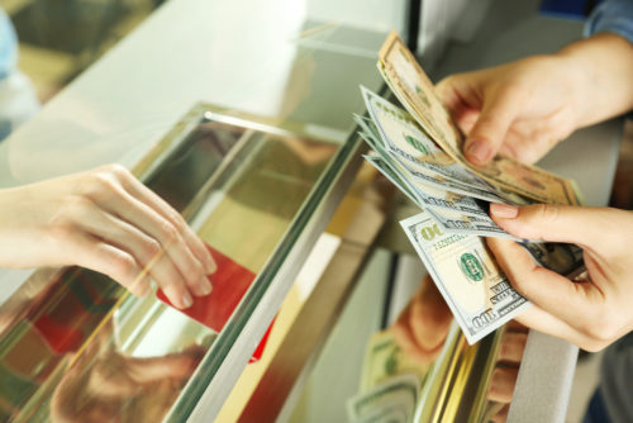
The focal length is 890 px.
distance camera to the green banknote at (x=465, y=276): 57.6cm
